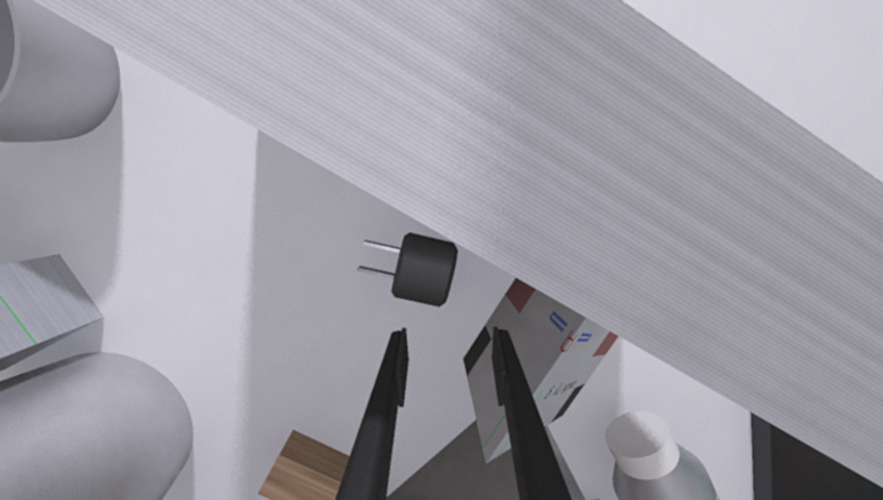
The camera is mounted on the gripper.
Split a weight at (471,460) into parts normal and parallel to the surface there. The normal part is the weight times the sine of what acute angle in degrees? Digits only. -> 0
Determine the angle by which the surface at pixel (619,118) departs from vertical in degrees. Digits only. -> 90
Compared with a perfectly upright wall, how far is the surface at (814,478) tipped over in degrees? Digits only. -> 90
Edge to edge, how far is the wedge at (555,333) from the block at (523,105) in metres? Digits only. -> 0.003
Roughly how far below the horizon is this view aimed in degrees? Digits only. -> 81
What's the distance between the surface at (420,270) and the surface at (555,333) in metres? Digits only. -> 0.064
